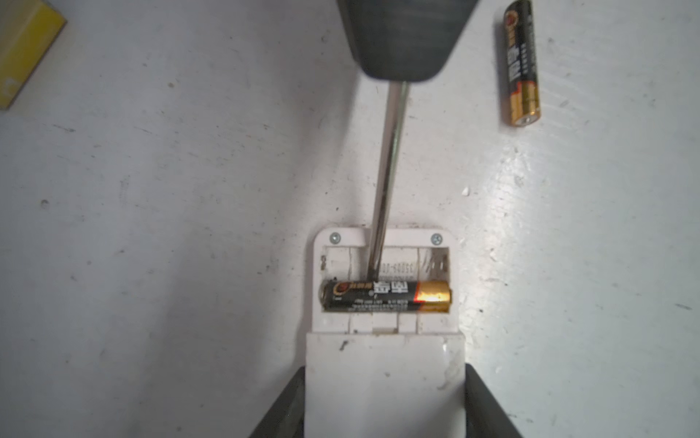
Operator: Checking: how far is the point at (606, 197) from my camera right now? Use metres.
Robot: 0.098 m from the camera.
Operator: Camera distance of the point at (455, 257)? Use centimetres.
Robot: The depth is 8.9 cm.
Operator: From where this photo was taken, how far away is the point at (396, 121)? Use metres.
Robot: The depth is 0.059 m.
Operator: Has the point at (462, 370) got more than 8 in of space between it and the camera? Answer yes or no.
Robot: No.
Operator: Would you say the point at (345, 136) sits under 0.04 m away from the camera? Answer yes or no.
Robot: No.
